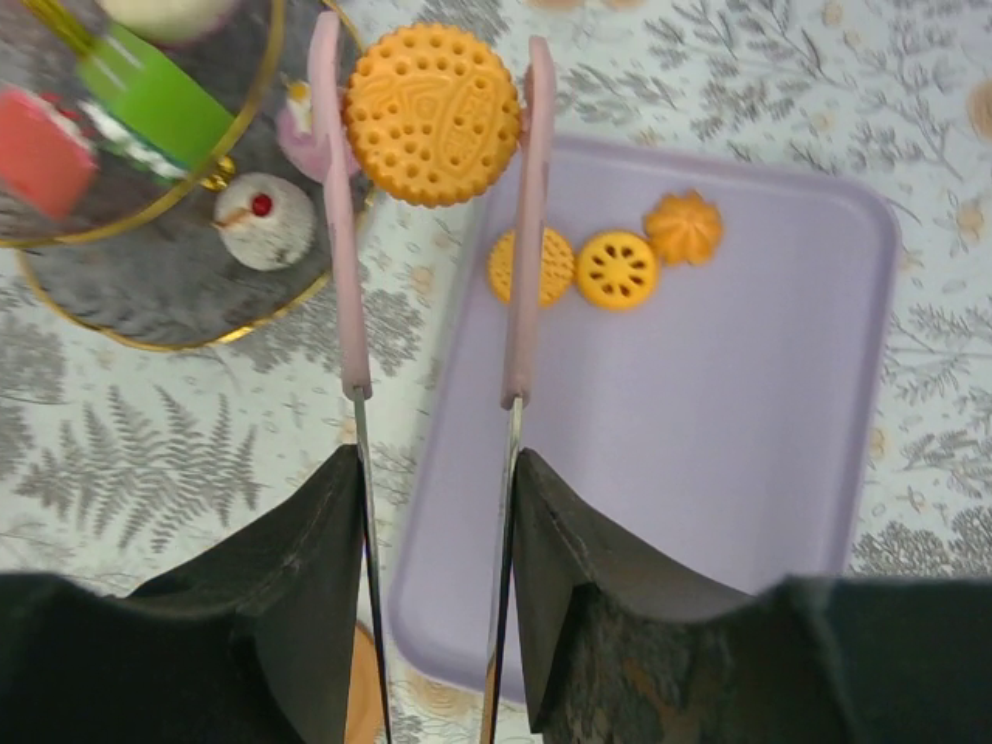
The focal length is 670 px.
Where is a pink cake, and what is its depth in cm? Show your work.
Position in the image: (17, 140)
Endpoints: (1, 185), (51, 104)
Size in the image = sqrt((51 - 1)^2 + (185 - 104)^2) = 95 px
Real size: about 3.9 cm
Depth = focal length * real size / size in the image = 670 * 3.9 / 95 = 27.5 cm
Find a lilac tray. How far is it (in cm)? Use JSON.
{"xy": [702, 406], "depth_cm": 35.8}
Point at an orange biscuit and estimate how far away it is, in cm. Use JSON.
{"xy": [433, 109], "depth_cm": 16.3}
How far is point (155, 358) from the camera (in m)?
0.41
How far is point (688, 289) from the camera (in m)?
0.37
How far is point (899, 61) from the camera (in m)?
0.37
